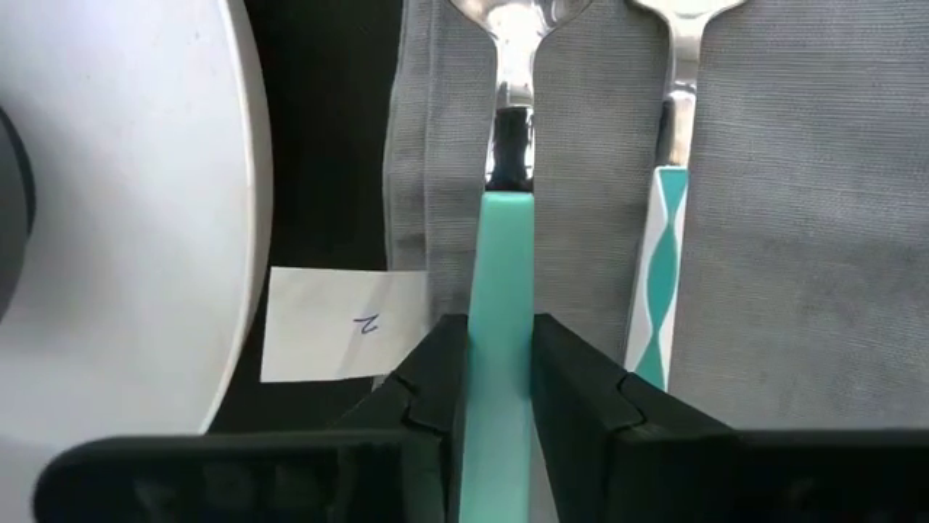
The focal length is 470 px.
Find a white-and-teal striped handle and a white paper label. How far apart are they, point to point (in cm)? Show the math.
White-and-teal striped handle: at (649, 340), depth ≈ 10.6 cm
White paper label: at (346, 324), depth ≈ 10.8 cm
Gap across the image ≈ 6.9 cm
Depth gap = 10.8 - 10.6 = 0.2 cm
Total distance = sqrt(gap across the image^2 + depth gap^2) = sqrt(6.9^2 + 0.2^2) = 6.9 cm
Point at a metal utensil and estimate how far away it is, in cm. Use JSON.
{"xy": [665, 209], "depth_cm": 10.1}
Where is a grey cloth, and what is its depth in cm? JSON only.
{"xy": [801, 350], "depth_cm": 10.9}
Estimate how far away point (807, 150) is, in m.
0.099
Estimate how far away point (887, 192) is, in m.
0.097
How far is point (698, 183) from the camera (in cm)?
10.3
